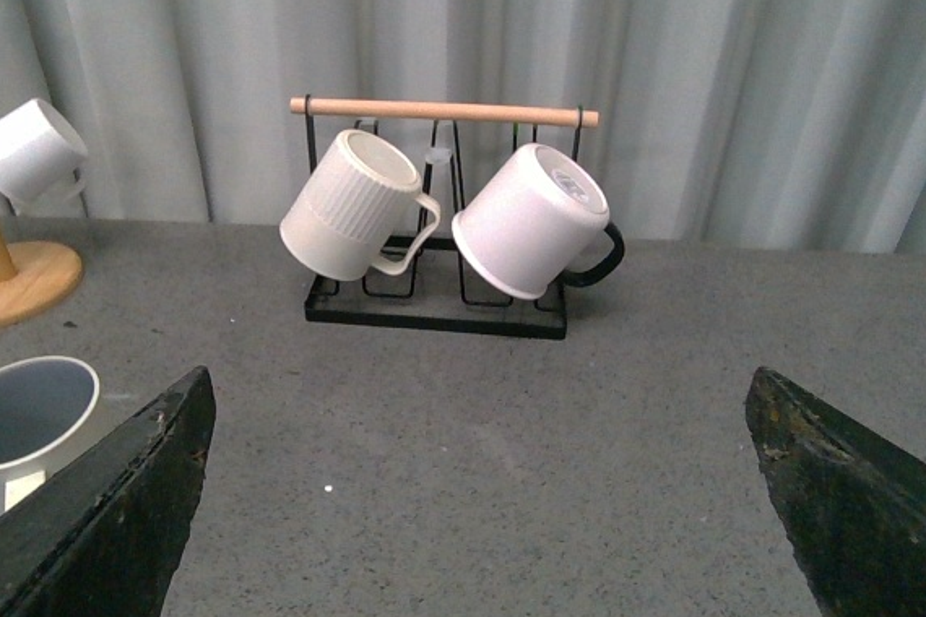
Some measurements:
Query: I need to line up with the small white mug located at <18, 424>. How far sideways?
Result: left 23.6 centimeters
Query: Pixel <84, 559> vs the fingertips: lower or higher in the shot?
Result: lower
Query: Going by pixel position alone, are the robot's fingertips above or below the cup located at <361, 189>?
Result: below
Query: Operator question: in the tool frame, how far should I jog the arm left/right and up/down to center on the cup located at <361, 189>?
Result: left 4.8 centimeters, down 13.6 centimeters
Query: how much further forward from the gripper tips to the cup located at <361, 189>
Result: 35.1 centimeters
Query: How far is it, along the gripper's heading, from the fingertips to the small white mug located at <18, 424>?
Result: 18.8 centimeters
